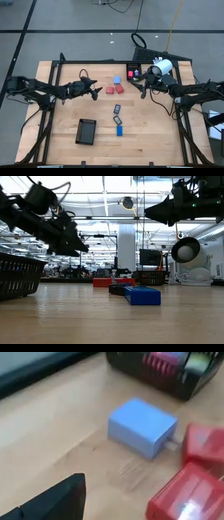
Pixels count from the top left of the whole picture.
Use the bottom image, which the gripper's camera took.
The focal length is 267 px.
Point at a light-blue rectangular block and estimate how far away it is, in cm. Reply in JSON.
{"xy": [143, 426], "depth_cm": 25.4}
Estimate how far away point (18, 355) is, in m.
2.057
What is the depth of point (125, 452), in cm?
26.2
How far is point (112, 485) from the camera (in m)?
0.231
